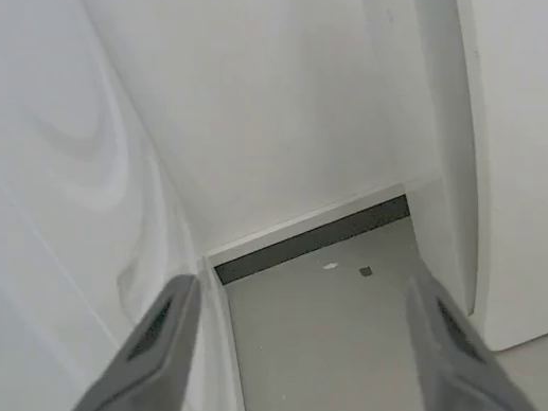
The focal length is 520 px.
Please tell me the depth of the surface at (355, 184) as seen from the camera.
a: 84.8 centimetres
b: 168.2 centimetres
a
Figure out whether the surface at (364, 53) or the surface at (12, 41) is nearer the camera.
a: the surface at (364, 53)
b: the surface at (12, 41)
b
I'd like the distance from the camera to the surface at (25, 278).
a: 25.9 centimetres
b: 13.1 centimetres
a
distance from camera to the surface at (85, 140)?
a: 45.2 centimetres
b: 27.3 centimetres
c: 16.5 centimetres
a
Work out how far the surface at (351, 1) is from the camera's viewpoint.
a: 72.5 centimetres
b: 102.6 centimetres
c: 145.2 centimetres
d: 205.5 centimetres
a
